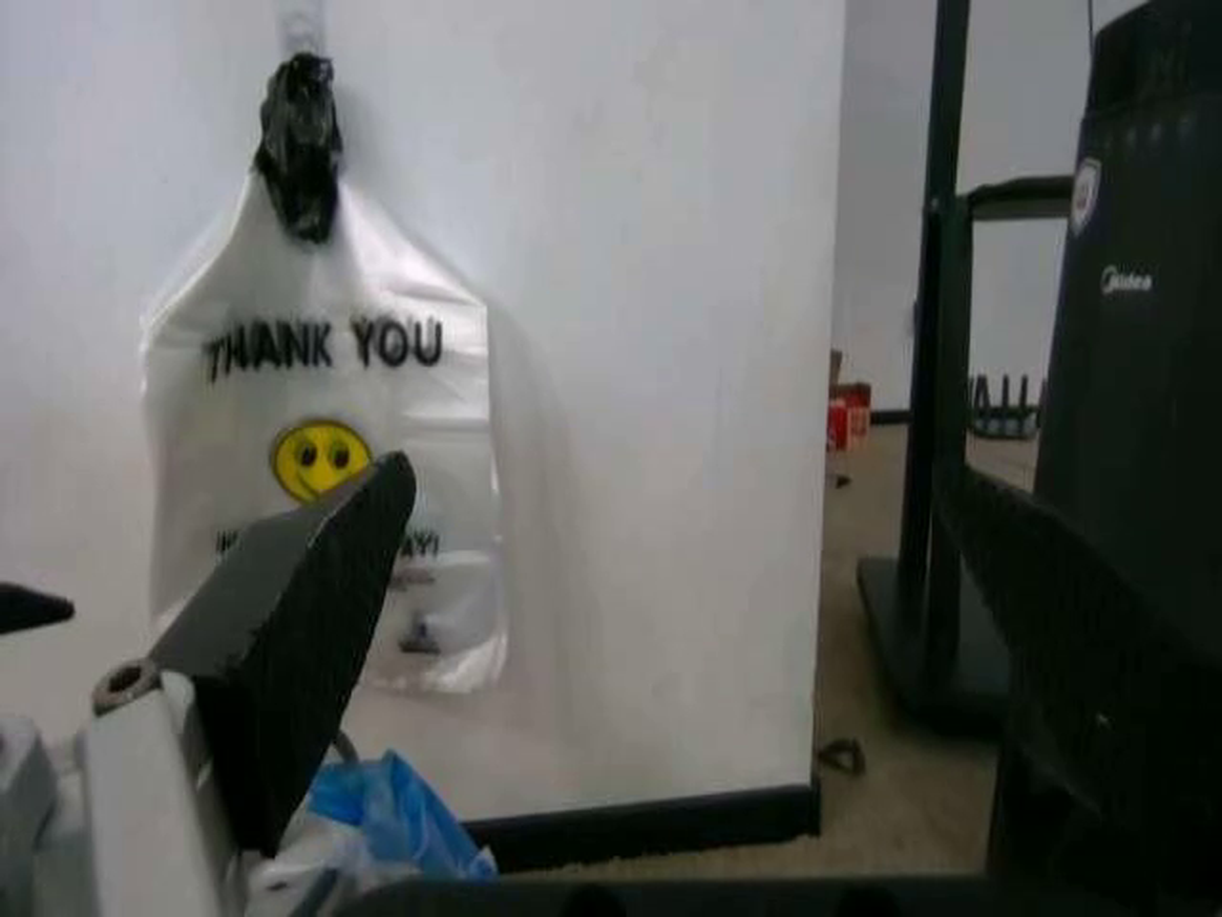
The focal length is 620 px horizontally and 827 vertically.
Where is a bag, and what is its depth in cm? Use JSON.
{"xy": [319, 348], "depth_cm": 56.6}
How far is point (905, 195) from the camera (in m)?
2.495
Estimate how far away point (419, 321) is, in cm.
54.8
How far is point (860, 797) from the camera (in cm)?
76.9
